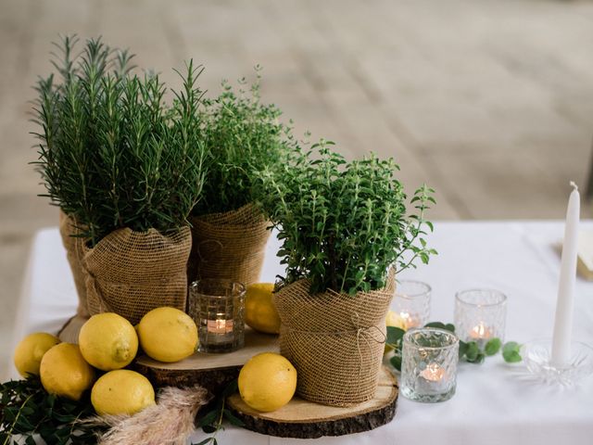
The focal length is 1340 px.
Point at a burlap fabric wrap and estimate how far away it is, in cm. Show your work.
Pixel: (334, 341)
Edge pixels: (307, 280), (353, 404)
Size in pixels = sqrt((353 - 307)^2 + (404 - 280)^2) = 132 px
Actual size ≈ 14.8 cm
Depth = focal length * actual size / size in pixels = 1340 * 14.8 / 132 = 150.2 cm
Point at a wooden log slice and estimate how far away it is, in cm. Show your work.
Pixel: (321, 414)
Edge pixels: (236, 416), (396, 403)
Size in pixels = sqrt((396 - 236)^2 + (416 - 403)^2) = 161 px
Actual size ≈ 17.8 cm
Depth = focal length * actual size / size in pixels = 1340 * 17.8 / 161 = 148.1 cm
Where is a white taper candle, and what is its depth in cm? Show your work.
Pixel: (566, 283)
Edge pixels: (559, 364), (574, 183)
Size in pixels = sqrt((574 - 559)^2 + (364 - 183)^2) = 182 px
Actual size ≈ 21.5 cm
Depth = focal length * actual size / size in pixels = 1340 * 21.5 / 182 = 158.3 cm
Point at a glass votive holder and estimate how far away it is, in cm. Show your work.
Pixel: (429, 364)
Edge pixels: (425, 401), (433, 327)
Size in pixels = sqrt((433 - 425)^2 + (401 - 327)^2) = 74 px
Actual size ≈ 8.6 cm
Depth = focal length * actual size / size in pixels = 1340 * 8.6 / 74 = 155.7 cm
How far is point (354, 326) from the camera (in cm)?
149.1
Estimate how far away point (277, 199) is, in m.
1.508
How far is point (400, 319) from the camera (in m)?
1.699
